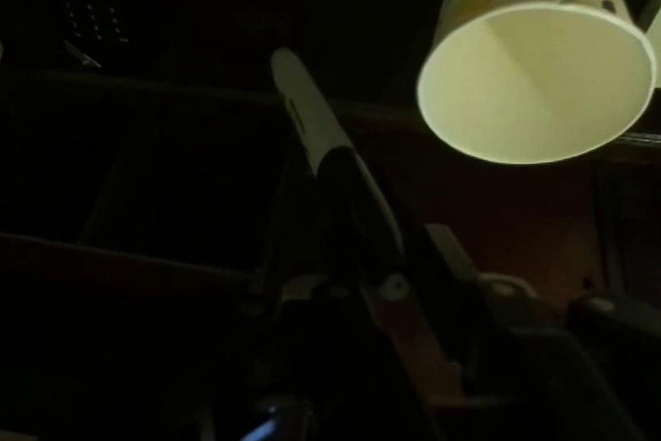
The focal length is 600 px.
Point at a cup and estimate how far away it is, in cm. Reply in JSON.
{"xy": [537, 74], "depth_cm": 27.1}
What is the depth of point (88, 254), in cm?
38.2
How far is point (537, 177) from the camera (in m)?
0.395
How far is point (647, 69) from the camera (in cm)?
22.1
